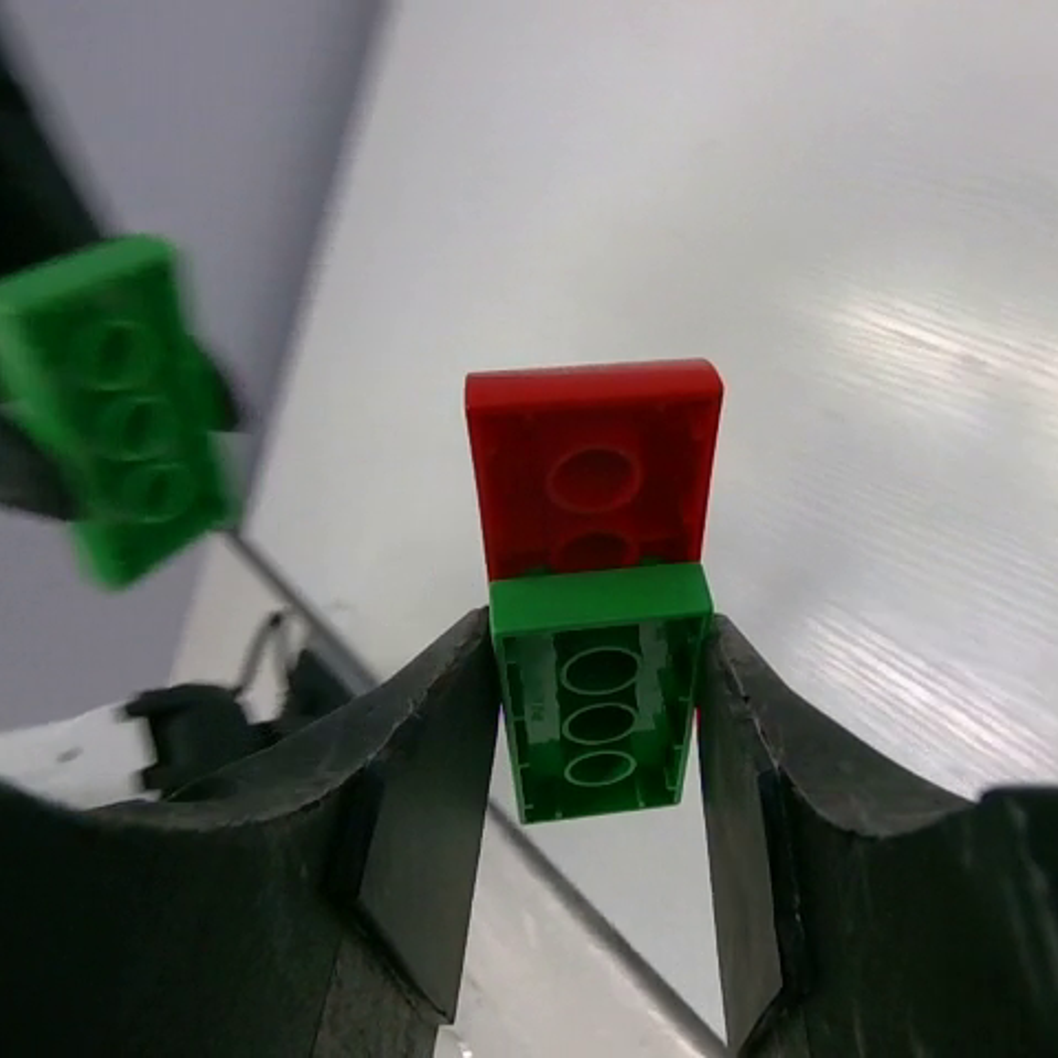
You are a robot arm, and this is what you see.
(1) A tight bounding box around the green lego at [87, 347] must grow to also include the red lego at [591, 457]. Which side edge has to be pushed outward, the left or right one?
(a) left
(b) right
Solution: (b)
(2) Tap the green lego at [87, 347] on its left side, camera view. Does the green lego at [87, 347] end up farther or closer, relative to the red lego at [591, 457]?
(a) closer
(b) farther
Solution: (a)
